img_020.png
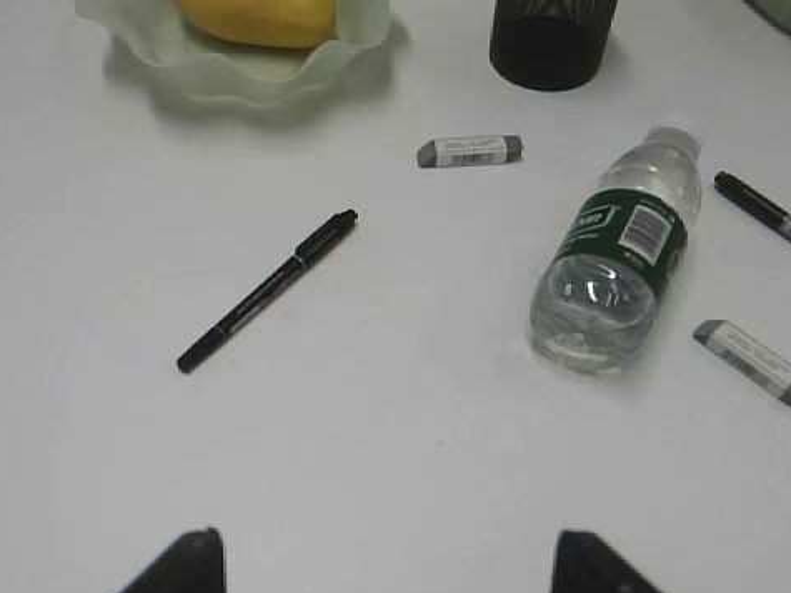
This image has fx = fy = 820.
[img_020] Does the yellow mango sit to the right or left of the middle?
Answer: Left.
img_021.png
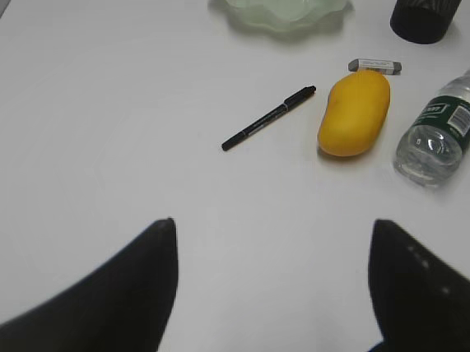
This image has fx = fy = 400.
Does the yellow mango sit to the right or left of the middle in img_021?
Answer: Right.
